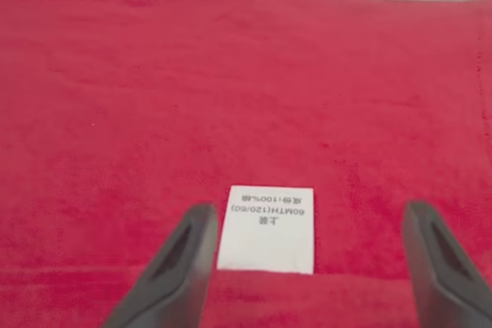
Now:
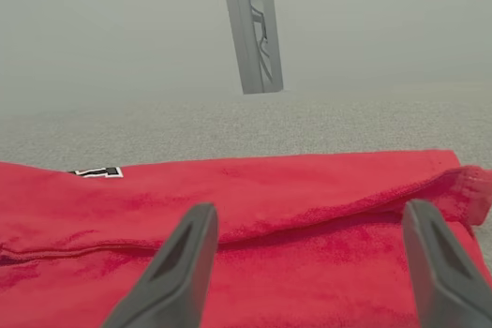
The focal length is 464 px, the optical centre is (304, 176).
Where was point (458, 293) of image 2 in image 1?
on the gripper
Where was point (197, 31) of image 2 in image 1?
out of view
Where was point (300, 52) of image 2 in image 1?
out of view
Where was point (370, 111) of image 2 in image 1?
out of view
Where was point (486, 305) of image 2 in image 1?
on the gripper
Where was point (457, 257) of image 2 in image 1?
on the gripper
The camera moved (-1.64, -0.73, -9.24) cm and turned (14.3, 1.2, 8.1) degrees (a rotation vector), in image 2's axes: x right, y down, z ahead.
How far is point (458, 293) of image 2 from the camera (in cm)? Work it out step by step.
Same point in image 1: it moves with the camera, so can't triangulate
Depth ≈ 7.9 cm
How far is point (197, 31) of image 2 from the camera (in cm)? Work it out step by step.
Same point in image 1: out of view, so can't triangulate
Depth ≈ 72.9 cm
